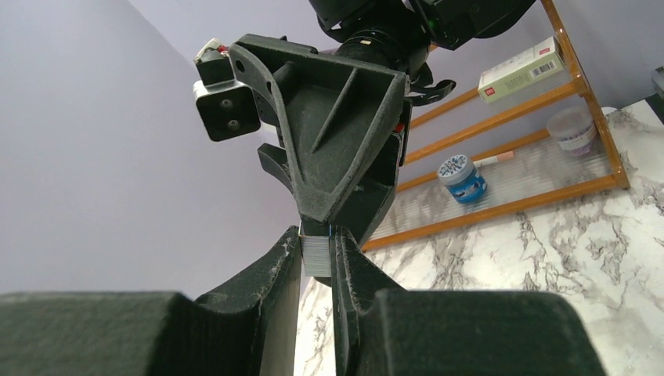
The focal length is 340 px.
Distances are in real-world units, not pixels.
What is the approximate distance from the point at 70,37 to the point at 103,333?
0.848m

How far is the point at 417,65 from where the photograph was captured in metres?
0.247

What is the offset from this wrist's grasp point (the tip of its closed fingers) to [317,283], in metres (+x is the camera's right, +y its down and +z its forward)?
(-0.035, 0.199, 0.663)

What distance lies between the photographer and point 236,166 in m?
0.817

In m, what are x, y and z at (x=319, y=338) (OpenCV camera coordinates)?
(-0.030, 0.287, 0.665)

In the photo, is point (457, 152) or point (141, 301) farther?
point (457, 152)

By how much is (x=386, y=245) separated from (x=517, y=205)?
0.278 metres

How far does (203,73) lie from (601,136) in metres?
0.547

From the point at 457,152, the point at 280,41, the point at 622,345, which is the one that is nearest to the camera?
the point at 280,41

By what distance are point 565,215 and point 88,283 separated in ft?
2.426

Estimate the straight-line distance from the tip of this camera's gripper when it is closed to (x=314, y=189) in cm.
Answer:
2.2

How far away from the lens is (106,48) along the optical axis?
0.692m

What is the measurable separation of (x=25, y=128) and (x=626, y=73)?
1.010 meters

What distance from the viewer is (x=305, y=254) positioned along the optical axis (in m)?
0.141

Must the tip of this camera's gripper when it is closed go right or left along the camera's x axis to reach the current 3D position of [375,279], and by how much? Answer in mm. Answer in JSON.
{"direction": "right", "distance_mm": 18}

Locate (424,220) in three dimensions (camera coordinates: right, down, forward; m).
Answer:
(0.184, 0.059, 0.703)

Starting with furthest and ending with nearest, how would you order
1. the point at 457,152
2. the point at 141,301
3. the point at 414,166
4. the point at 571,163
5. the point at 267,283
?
the point at 414,166
the point at 457,152
the point at 571,163
the point at 267,283
the point at 141,301

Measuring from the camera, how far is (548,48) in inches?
18.61

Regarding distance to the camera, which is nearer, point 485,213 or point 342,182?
point 342,182

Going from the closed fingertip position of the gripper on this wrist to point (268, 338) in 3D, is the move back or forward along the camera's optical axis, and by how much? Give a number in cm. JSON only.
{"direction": "back", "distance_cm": 9.1}

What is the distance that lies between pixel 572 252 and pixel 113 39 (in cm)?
92.3

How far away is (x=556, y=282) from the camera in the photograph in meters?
0.432

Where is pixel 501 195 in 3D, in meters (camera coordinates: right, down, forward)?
(0.298, 0.006, 0.604)

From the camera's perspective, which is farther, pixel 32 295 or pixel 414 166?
pixel 414 166

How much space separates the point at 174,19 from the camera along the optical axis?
77.6 centimetres

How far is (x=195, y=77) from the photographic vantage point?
2.718 feet

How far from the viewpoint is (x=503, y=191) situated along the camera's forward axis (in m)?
0.606
